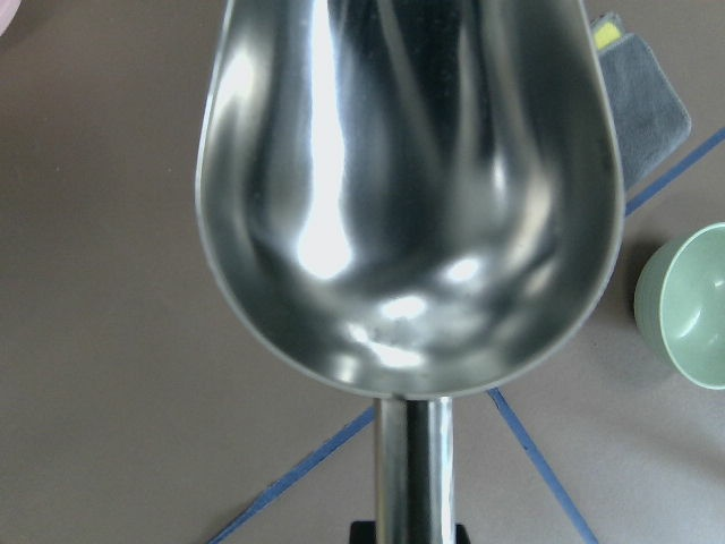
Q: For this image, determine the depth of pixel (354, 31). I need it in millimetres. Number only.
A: 159
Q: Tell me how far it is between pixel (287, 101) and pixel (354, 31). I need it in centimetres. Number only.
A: 3.0
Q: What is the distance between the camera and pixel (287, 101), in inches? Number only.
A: 6.1
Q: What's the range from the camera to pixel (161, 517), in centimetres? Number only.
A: 36.6
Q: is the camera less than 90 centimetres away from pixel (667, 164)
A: yes
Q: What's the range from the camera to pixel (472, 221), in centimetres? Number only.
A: 14.9
